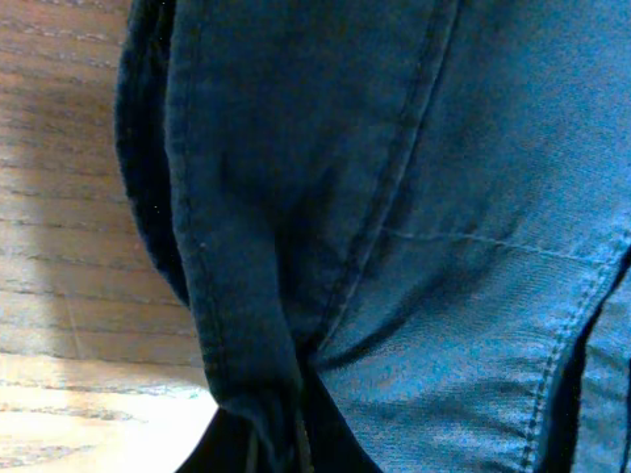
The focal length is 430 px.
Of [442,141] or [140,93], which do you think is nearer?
[140,93]

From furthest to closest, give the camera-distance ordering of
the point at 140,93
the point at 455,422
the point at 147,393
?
1. the point at 455,422
2. the point at 147,393
3. the point at 140,93

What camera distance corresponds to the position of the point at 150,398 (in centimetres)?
9.2

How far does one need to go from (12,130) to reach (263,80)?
0.045 metres

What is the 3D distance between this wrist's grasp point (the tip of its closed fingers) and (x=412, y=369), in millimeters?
34

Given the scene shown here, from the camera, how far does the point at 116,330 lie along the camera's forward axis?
0.278 feet

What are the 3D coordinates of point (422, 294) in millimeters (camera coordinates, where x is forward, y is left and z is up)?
(100, -24, -13)

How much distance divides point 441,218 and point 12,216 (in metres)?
0.087

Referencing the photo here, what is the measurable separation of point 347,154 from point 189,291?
0.041 m

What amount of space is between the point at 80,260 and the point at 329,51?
61mm

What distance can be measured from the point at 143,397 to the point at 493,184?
9.1 centimetres

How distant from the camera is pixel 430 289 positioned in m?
0.101

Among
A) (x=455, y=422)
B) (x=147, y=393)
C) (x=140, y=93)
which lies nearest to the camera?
(x=140, y=93)

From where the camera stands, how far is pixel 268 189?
0.085 metres

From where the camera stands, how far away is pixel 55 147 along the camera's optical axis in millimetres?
71

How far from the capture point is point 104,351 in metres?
0.086

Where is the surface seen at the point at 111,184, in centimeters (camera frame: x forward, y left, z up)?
(7.5, 3.8, 1.0)

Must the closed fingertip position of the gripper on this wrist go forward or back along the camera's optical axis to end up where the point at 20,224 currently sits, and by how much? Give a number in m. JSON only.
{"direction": "back", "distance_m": 0.021}

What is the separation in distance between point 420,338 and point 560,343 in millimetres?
42

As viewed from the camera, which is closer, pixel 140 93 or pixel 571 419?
pixel 140 93

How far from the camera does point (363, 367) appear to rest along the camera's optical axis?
100mm

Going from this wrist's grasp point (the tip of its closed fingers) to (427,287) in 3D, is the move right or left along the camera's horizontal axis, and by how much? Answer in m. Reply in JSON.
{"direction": "right", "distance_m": 0.035}

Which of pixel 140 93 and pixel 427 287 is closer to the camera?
pixel 140 93

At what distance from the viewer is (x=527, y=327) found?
0.113 meters

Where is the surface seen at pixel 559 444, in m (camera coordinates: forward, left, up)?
(0.123, -0.067, -0.058)

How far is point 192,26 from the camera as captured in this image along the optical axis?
2.71 inches

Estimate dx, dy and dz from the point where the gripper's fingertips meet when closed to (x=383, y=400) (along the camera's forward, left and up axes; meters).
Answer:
(0.009, -0.025, -0.006)
